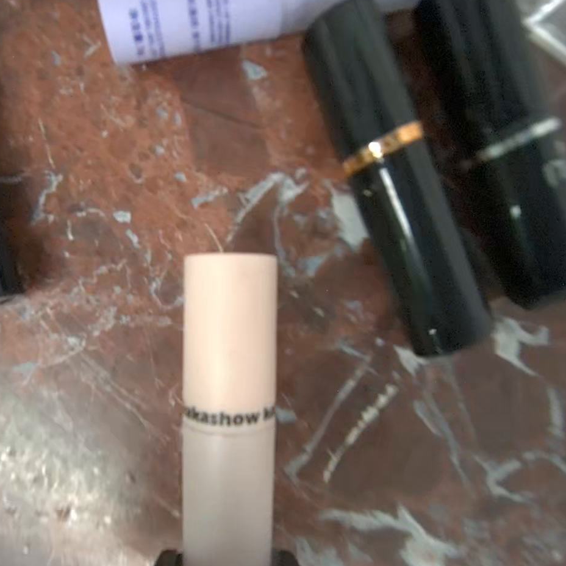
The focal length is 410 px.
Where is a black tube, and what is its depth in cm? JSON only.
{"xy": [377, 132], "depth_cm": 9.2}
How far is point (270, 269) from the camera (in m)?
0.08
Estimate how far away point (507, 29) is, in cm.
9.2
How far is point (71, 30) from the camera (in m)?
0.10
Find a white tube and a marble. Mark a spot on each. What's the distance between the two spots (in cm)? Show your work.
White tube: pixel (230, 282), depth ≈ 7.3 cm
Marble: pixel (551, 510), depth ≈ 12.0 cm
Offset across the image ≈ 11.1 cm
Depth offset = 12.0 - 7.3 = 4.7 cm
Straight-line distance = √(offset across the image² + depth offset²) = √(11.1² + 4.7²) = 12.1 cm
